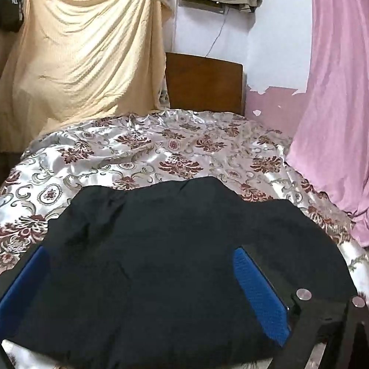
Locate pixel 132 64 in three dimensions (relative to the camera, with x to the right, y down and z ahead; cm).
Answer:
(-31.7, -79.8, 133.5)

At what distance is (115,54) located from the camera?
1.283m

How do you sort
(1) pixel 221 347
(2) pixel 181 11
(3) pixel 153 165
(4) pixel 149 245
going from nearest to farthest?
(1) pixel 221 347, (4) pixel 149 245, (3) pixel 153 165, (2) pixel 181 11

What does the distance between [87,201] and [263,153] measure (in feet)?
2.909

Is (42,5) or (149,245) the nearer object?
(149,245)

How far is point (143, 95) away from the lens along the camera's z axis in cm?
156.8

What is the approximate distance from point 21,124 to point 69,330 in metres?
1.333

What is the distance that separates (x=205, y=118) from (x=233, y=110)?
497 mm

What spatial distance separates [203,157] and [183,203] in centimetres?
58.4

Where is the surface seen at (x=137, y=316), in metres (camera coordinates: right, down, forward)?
(-0.042, 0.136, 0.203)

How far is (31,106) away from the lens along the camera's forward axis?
103.0 cm

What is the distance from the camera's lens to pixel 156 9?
1.403 meters

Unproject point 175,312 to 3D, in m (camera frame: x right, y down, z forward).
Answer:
(-0.004, 0.131, 0.208)

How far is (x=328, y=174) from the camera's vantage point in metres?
0.837

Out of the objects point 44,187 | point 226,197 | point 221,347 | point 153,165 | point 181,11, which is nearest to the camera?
point 221,347

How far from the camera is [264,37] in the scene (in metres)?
1.535

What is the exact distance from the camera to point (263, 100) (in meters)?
1.716

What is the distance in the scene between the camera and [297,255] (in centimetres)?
31.6

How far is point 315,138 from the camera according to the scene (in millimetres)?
954

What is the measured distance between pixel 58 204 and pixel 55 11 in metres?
1.567

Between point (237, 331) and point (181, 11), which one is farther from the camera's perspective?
point (181, 11)

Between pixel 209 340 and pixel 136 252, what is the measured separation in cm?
14.2

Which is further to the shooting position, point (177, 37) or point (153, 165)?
point (177, 37)
